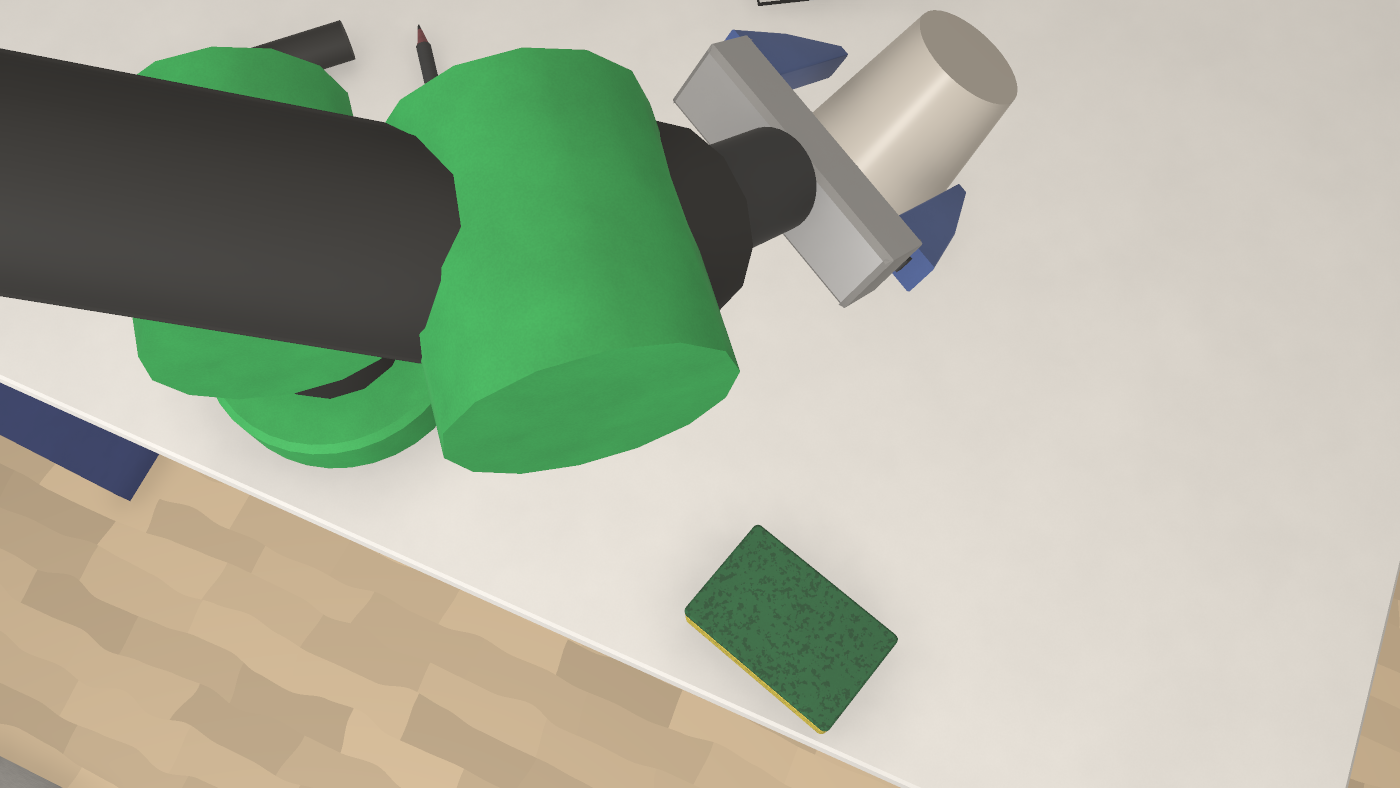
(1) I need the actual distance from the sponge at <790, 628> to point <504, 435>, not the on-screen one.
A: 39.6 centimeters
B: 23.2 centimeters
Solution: B
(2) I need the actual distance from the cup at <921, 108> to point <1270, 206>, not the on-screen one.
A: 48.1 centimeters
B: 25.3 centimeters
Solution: B
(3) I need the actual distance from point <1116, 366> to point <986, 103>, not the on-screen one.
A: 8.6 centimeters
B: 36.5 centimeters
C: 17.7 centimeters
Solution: C
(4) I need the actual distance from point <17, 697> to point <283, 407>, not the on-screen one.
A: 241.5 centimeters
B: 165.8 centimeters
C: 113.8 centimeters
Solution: C
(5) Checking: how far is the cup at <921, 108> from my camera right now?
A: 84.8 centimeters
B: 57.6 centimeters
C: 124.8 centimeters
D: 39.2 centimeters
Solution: B
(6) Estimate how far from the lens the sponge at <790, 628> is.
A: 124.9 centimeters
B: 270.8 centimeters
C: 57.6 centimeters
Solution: C
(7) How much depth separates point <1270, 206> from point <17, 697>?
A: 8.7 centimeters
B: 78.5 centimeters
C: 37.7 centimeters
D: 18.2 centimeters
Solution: B
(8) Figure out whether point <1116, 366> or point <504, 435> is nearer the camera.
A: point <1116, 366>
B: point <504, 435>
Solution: B
